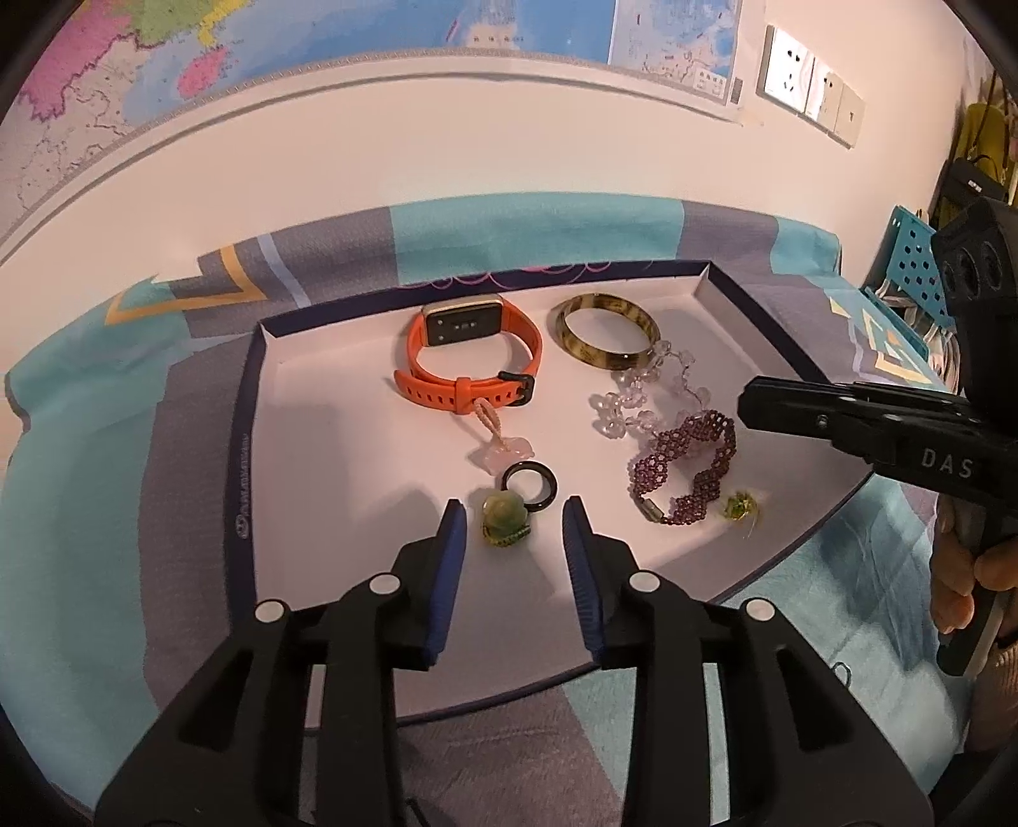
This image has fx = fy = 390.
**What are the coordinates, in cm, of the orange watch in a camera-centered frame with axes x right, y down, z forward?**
[-2.1, -2.7, 20.0]

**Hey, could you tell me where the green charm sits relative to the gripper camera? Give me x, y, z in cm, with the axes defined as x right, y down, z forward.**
[-0.3, 3.9, 13.7]

